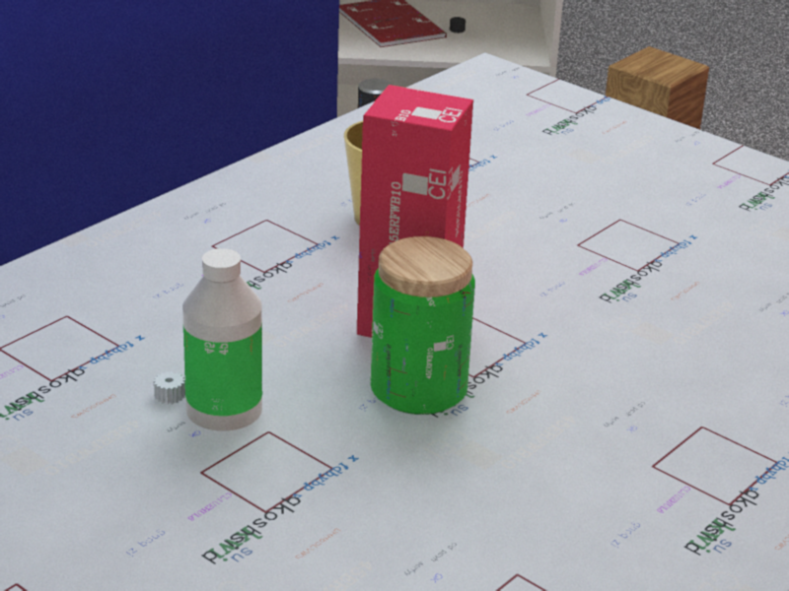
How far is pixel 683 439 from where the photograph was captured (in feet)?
4.398

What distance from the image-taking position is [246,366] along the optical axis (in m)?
1.303

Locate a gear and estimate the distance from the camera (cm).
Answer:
(169, 387), 134.9 cm

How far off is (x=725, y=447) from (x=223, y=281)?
431 mm

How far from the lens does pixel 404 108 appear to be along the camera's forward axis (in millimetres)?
1358

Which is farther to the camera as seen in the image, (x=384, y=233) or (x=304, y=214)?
(x=304, y=214)

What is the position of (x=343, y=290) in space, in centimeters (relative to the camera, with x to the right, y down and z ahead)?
(-4.8, -0.5, 152.4)

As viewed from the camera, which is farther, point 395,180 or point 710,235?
point 710,235

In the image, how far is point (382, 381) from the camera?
1350mm

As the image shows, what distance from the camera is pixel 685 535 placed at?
4.053 feet

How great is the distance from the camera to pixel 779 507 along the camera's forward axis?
1.268 m

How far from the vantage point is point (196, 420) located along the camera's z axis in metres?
1.330

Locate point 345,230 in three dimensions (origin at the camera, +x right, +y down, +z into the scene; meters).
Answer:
(-0.049, -0.064, 1.621)

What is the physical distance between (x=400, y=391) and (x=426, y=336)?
0.060 m

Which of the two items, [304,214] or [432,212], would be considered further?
[304,214]

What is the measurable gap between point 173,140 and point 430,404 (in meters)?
0.801

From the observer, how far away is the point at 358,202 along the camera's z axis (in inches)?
63.48

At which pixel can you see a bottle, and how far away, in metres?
(223, 346), 1.284 metres

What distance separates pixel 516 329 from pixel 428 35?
171.0 centimetres
